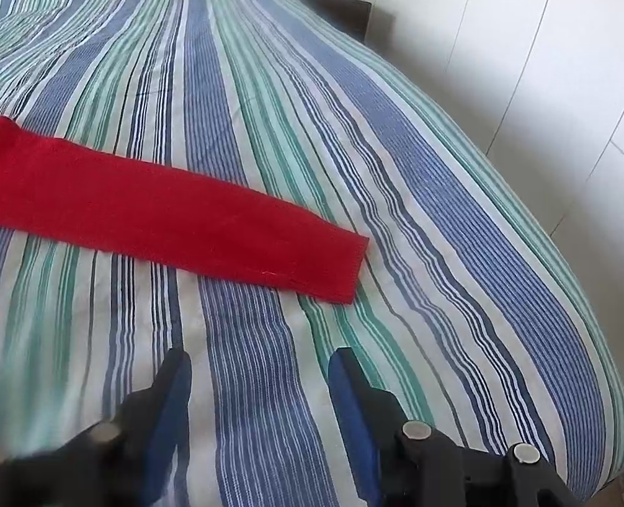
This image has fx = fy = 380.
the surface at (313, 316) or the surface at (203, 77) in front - the surface at (313, 316)
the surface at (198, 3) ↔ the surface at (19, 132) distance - 84 centimetres
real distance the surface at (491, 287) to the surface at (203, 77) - 44 centimetres
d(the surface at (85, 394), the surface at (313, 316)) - 15 centimetres
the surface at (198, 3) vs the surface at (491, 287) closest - the surface at (491, 287)
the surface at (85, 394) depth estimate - 17 centimetres
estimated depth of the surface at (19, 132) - 32 centimetres
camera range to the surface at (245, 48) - 57 centimetres
